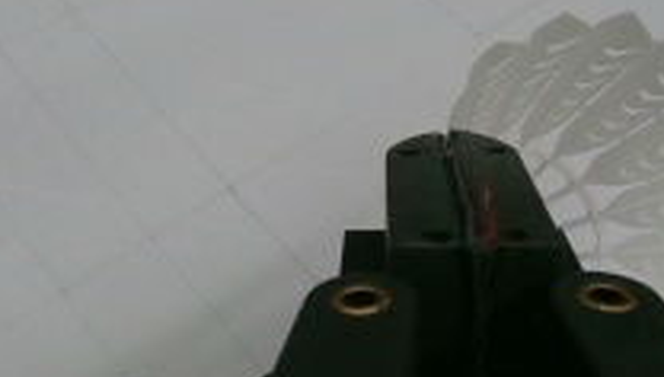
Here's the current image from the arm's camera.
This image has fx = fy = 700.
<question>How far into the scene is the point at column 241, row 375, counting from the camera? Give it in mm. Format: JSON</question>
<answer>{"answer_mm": 202}</answer>
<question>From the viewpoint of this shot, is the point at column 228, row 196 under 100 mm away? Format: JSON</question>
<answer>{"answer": false}</answer>
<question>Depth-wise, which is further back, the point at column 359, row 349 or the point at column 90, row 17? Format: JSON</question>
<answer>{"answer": "point at column 90, row 17"}</answer>
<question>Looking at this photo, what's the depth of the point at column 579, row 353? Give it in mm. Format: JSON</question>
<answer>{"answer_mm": 69}</answer>
